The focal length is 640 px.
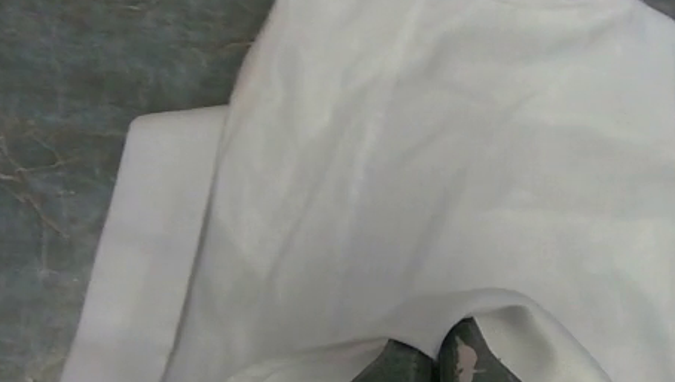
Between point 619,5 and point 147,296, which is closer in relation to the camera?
point 147,296

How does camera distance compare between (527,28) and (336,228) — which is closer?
(336,228)

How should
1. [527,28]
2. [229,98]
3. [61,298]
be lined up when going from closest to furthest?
[61,298]
[229,98]
[527,28]

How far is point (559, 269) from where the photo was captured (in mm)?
370

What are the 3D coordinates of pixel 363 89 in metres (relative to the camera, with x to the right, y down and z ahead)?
(0.016, -0.056, 0.367)

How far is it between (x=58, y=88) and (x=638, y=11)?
342 mm

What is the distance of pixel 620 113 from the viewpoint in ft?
1.280

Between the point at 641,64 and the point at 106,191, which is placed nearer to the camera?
the point at 106,191

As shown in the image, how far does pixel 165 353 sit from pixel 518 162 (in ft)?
0.723

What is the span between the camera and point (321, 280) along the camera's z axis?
1.148 feet

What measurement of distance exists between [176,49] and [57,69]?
5.6cm

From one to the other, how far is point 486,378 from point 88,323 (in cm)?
28.0

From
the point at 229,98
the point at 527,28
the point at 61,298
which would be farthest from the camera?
the point at 527,28

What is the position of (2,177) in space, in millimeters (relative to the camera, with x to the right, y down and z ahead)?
(-157, -5, 335)

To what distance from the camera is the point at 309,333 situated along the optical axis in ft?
1.131

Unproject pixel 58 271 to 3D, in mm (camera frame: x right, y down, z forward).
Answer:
(-132, 40, 333)

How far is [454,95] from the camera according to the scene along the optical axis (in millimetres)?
375

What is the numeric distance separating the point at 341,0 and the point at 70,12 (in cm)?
13.6

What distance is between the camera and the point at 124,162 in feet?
1.129

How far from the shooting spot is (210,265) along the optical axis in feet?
1.126

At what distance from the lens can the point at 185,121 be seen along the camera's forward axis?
0.351m

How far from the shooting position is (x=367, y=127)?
1.197ft
